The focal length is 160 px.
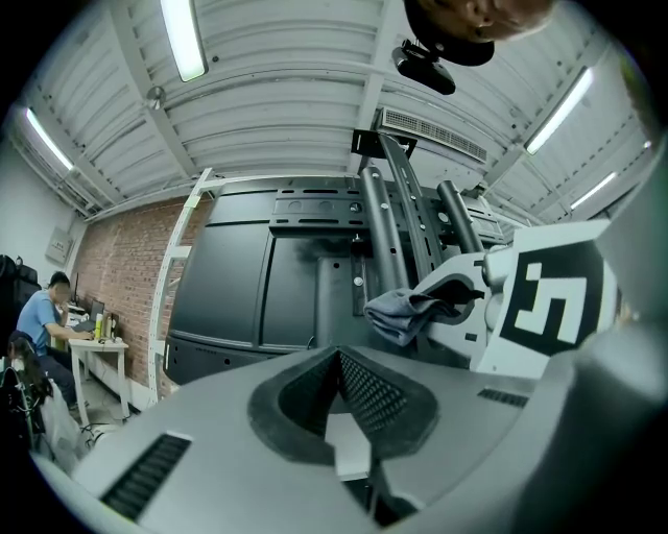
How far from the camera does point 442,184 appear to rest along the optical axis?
1.096 ft

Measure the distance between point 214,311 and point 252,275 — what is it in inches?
4.86

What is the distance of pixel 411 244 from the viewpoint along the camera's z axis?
318 millimetres

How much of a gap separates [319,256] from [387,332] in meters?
0.252

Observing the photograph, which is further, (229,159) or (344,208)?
(229,159)

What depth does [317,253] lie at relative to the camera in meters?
0.375

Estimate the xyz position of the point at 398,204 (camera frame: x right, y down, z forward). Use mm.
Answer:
(154, -151, 345)

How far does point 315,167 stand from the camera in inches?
63.56

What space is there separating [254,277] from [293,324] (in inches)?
5.70

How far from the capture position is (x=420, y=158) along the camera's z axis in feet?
3.877

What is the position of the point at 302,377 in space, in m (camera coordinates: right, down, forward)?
(-0.016, 0.057, 0.071)

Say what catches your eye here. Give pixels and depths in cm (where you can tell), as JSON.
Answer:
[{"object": "cloth", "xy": [401, 309], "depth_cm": 13.8}, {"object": "stand", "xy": [385, 229], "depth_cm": 25.4}, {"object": "person", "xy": [43, 302]}]

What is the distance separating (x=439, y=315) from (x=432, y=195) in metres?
0.579

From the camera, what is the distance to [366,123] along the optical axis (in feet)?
3.474

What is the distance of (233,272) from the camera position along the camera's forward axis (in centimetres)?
34.7

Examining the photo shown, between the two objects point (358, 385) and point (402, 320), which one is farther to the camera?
point (402, 320)

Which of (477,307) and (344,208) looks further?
(344,208)

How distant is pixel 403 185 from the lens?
36.4cm
